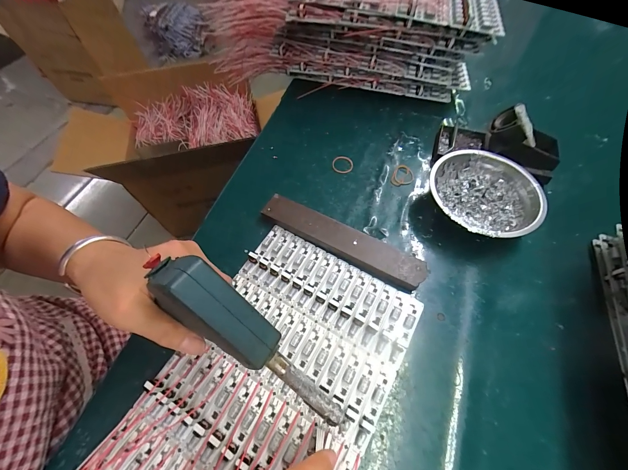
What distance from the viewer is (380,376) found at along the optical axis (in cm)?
25.1

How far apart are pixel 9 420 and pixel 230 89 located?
107.2 centimetres

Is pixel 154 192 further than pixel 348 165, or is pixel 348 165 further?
pixel 154 192

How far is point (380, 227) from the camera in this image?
33.5 centimetres

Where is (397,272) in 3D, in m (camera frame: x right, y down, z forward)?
(0.091, 0.040, 0.288)

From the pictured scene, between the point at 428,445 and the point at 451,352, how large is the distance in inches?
3.21

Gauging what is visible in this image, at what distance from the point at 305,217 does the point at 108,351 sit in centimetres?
31.2

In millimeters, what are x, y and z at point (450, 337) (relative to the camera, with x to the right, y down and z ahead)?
(138, 104, 267)

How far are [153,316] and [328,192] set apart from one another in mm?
252

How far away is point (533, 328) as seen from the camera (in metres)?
0.268

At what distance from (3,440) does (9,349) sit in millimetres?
59

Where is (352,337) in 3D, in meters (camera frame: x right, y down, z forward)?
(0.039, 0.105, 0.269)

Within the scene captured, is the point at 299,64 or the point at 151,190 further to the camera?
the point at 151,190

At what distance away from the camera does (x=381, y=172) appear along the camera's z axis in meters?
0.380

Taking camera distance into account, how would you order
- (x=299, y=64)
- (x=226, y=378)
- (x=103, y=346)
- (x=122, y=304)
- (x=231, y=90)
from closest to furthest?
1. (x=122, y=304)
2. (x=226, y=378)
3. (x=103, y=346)
4. (x=299, y=64)
5. (x=231, y=90)

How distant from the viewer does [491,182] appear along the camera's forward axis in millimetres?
347

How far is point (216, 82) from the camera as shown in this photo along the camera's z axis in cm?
98.5

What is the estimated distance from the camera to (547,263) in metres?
0.303

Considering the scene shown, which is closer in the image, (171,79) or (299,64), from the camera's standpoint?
(299,64)

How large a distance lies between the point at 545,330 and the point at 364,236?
0.204 metres

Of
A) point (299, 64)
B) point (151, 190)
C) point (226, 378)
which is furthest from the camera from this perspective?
point (151, 190)

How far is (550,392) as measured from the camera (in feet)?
0.786

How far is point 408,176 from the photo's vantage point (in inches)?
14.79
